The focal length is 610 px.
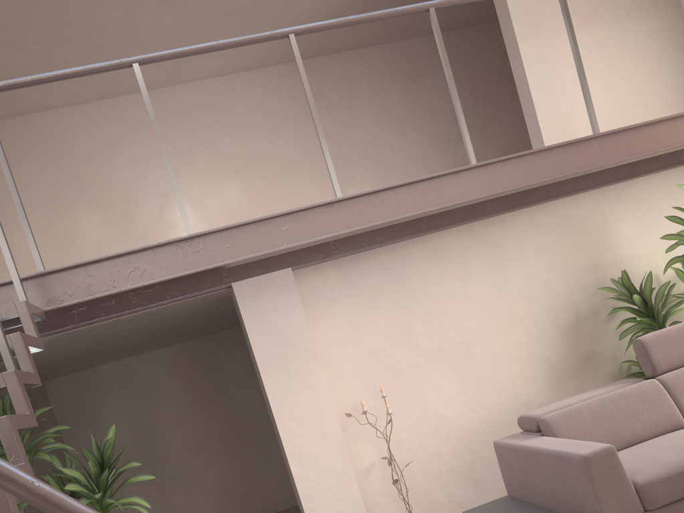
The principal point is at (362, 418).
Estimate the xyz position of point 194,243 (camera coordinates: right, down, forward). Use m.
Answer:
(-0.92, -0.96, 3.32)

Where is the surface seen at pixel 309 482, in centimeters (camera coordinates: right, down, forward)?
(-35, 43, 402)

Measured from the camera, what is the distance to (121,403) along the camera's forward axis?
6.20 m

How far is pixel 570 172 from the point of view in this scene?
12.4ft

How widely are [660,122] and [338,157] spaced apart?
3087 millimetres

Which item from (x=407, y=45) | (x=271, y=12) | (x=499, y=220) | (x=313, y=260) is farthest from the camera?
(x=407, y=45)

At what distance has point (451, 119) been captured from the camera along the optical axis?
20.5 feet

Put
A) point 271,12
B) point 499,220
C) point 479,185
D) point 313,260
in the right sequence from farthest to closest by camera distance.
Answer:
point 271,12 > point 499,220 > point 313,260 > point 479,185

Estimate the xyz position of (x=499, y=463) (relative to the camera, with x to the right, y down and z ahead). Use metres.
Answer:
(0.86, 0.28, 3.77)

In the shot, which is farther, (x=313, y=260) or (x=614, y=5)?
(x=614, y=5)

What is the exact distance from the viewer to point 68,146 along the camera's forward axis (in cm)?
548

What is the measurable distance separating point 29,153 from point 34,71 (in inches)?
31.6

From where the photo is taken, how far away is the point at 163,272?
3290mm

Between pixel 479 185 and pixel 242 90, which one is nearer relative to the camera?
pixel 479 185

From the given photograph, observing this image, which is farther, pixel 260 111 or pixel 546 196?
pixel 260 111

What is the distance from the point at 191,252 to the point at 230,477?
353 cm

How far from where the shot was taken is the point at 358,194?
3474mm

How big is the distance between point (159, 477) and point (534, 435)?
13.6 ft

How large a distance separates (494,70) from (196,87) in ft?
10.0

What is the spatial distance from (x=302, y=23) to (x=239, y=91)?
0.88 m

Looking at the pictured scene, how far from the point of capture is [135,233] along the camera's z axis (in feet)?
18.4

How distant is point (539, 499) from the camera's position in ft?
11.1

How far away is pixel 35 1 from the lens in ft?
13.4
